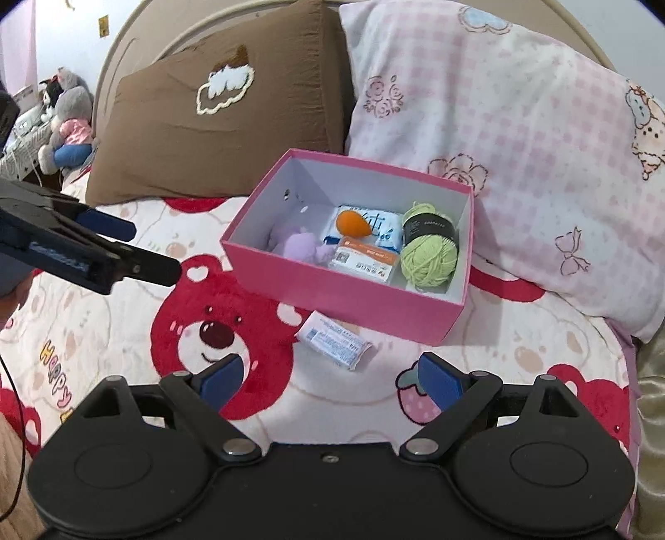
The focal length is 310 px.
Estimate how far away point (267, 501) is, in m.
0.042
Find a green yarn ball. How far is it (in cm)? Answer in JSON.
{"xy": [428, 254], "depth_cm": 38.1}
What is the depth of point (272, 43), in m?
0.388
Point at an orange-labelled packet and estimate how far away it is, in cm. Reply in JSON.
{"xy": [364, 262], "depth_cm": 41.5}
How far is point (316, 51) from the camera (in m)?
0.388
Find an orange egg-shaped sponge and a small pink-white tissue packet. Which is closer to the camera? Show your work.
Orange egg-shaped sponge: at (353, 223), depth: about 43.5 cm
Small pink-white tissue packet: at (335, 343), depth: about 37.0 cm
Comparison: 37.0 < 43.5
Closer: small pink-white tissue packet
